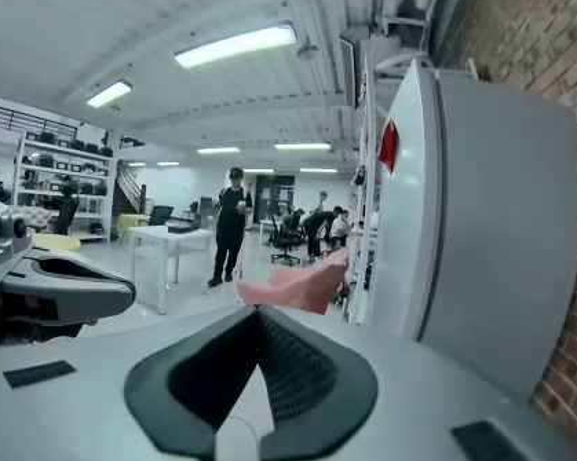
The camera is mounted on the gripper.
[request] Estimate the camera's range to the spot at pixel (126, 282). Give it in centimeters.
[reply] About 14.3 centimeters
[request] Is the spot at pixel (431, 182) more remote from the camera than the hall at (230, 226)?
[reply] No
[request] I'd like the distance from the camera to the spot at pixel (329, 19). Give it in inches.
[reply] About 52.5 inches
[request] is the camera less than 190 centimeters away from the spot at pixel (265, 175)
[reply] No
